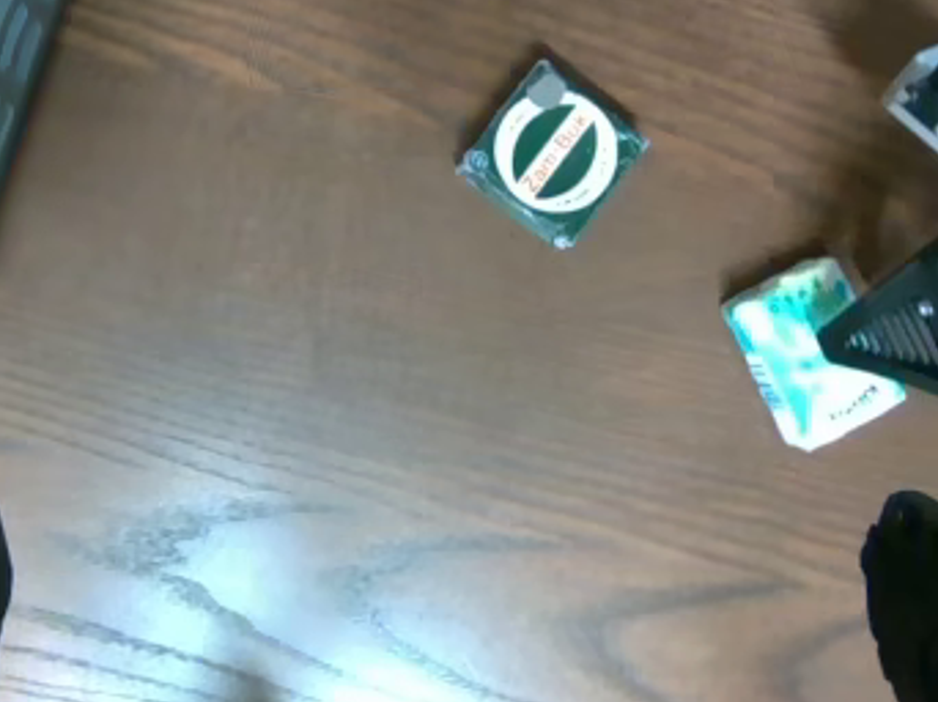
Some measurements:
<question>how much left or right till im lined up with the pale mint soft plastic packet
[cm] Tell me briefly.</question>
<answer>Roughly 18.0 cm to the right.</answer>
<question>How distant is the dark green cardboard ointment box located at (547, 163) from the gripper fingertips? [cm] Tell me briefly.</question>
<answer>32.0 cm.</answer>
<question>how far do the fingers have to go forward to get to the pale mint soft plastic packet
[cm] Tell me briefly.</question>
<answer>Looks like 25.7 cm.</answer>
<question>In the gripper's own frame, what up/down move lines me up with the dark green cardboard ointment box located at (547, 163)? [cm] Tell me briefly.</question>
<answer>Shift 7.8 cm down.</answer>
